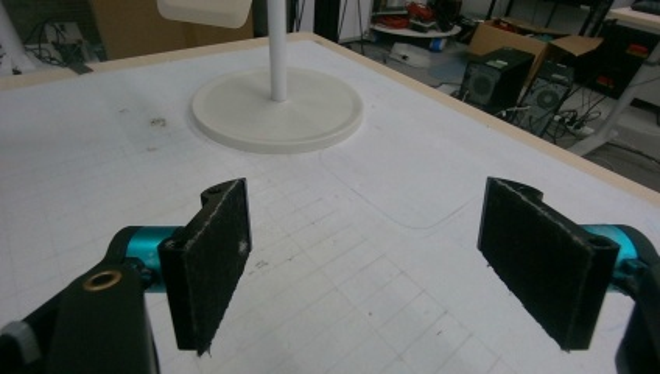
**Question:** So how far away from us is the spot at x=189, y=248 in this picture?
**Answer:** ~66 millimetres

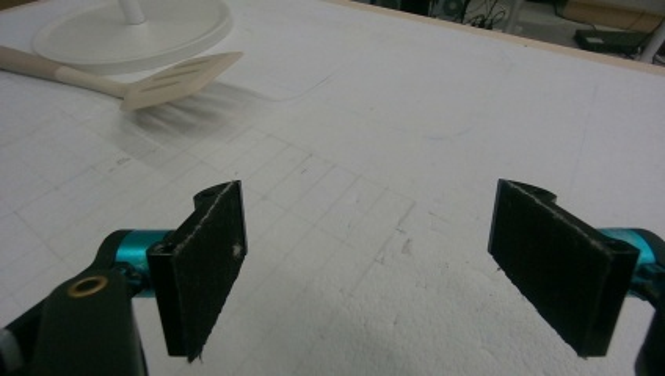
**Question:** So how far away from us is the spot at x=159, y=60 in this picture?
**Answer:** ~326 millimetres

